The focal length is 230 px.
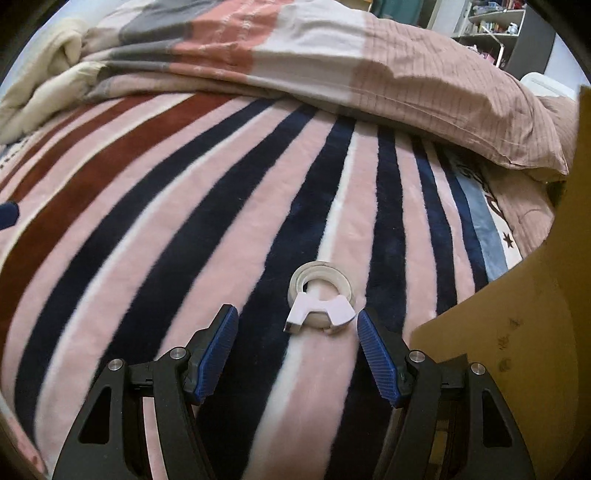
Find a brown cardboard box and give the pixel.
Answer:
(517,314)

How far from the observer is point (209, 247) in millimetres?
142

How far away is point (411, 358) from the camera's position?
2.82 inches

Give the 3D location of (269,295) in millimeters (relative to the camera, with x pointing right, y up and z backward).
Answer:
(-15, -26, -134)

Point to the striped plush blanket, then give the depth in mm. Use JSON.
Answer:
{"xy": [185, 207], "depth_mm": 155}

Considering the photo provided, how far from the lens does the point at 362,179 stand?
0.729 ft

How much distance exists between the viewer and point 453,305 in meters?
0.154

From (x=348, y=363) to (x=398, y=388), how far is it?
58 mm

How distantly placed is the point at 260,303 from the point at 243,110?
27.9cm

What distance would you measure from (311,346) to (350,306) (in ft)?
0.104

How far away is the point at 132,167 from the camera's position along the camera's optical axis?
16.7 centimetres

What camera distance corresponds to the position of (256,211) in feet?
0.551

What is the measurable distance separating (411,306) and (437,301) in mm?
30

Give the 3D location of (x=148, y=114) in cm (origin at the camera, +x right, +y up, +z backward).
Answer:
(-21.0, 19.7, -23.2)

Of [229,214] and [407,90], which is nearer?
[229,214]

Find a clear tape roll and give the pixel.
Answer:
[320, 299]

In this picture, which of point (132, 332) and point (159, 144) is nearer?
point (132, 332)

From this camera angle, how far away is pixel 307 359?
0.115m

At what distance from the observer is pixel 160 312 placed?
0.366ft

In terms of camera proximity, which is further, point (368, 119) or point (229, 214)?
point (368, 119)
